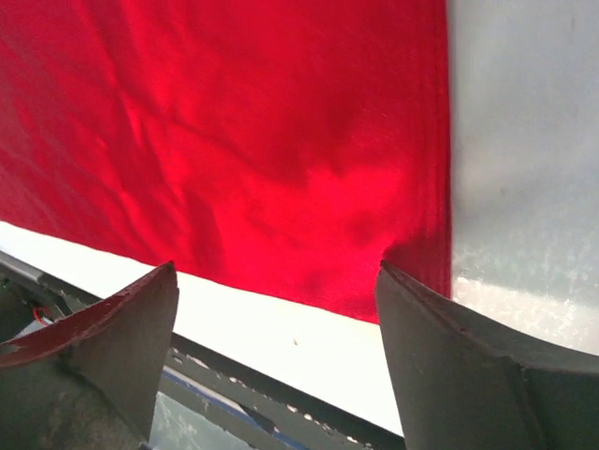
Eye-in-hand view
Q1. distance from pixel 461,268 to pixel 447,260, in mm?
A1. It's about 5 mm.

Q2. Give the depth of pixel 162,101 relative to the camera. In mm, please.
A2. 160 mm.

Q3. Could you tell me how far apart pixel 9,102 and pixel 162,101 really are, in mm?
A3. I get 132 mm.

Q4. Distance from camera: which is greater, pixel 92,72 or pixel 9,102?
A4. It's pixel 9,102.

